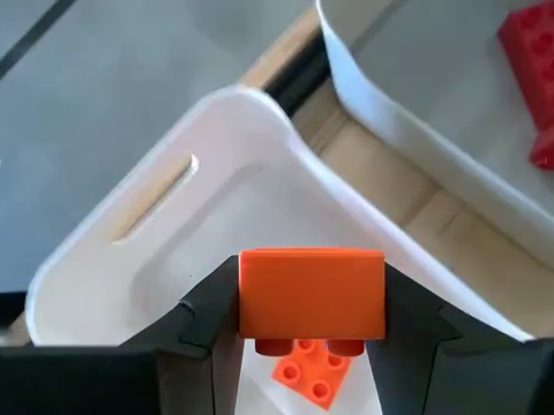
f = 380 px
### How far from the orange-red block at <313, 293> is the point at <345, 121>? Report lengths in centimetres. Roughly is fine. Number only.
17

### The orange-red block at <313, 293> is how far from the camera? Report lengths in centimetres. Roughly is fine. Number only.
8

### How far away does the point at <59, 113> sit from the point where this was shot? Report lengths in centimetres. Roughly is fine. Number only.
118

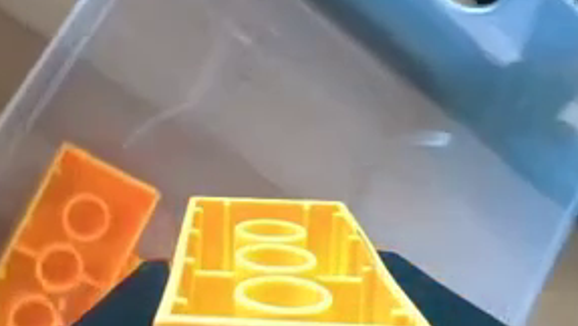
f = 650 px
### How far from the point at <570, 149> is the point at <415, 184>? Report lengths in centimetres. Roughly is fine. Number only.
7

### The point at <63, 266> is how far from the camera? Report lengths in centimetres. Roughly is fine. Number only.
18

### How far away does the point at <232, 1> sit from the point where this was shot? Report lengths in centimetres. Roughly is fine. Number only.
23

